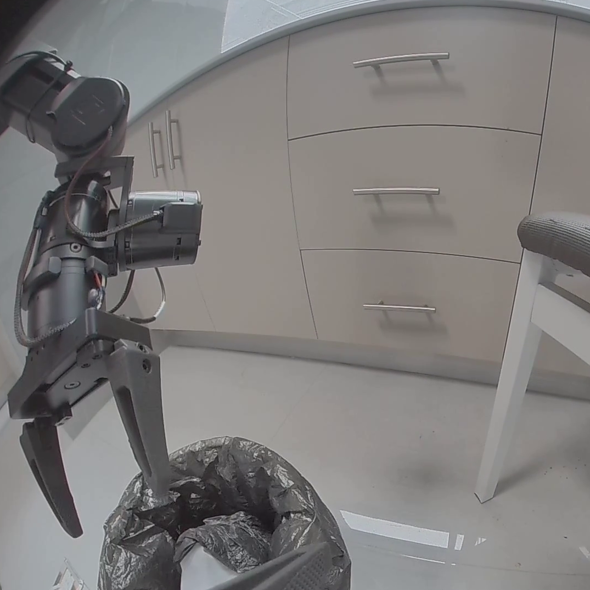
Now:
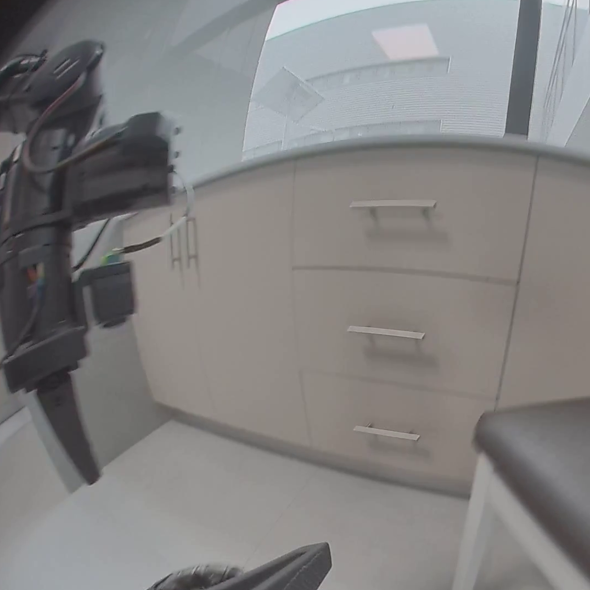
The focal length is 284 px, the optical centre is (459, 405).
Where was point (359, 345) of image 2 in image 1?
[365, 211]
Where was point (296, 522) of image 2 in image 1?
[307, 418]
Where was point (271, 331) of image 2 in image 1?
[267, 214]
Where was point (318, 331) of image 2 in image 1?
[319, 202]
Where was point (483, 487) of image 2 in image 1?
[524, 307]
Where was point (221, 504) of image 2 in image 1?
[227, 413]
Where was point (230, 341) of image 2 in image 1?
[223, 237]
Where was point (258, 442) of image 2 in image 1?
[262, 350]
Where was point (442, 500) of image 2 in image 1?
[459, 387]
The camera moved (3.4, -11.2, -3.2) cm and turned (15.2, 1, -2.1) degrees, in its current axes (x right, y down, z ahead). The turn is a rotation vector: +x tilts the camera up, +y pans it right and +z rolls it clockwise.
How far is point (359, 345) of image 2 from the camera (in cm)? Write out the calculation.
In image 1: (365, 211)
Lens distortion: too large to triangulate
Depth ≈ 55.4 cm
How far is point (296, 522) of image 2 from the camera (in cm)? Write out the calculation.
In image 1: (307, 418)
Lens distortion: too large to triangulate
Depth ≈ 61.4 cm
